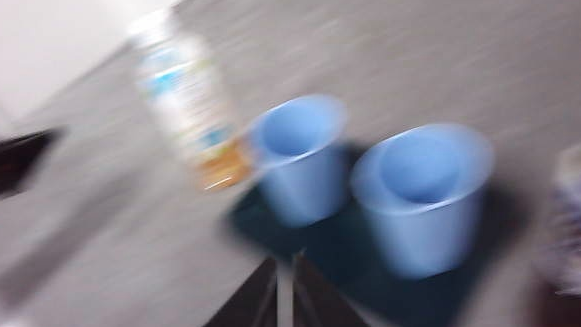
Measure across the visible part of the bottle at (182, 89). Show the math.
Real span ~ 20.8 cm
Endpoints: (151, 13), (222, 187)
Apparent span = sqrt((222 - 151)**2 + (187 - 13)**2) = 188 px
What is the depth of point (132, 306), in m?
0.462
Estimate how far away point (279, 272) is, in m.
0.437
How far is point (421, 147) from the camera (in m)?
0.375
